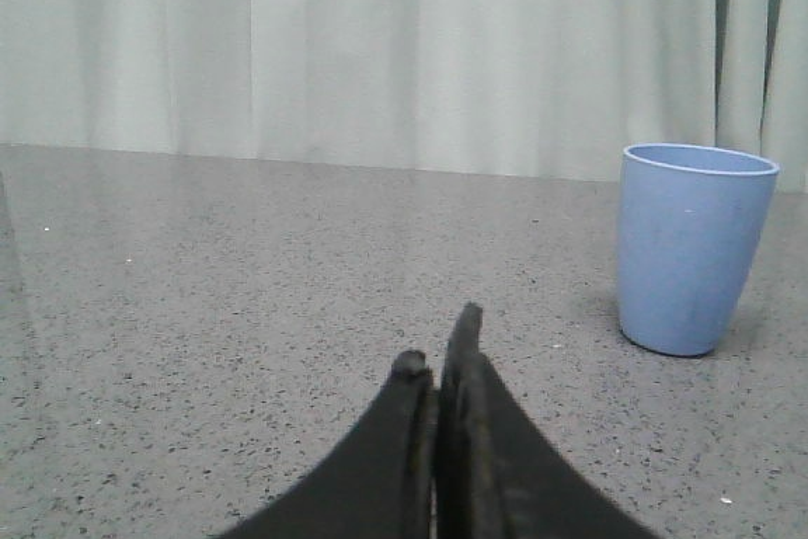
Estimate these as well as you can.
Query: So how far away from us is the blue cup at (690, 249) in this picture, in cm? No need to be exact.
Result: roughly 35 centimeters
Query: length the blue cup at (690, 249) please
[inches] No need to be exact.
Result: roughly 5 inches
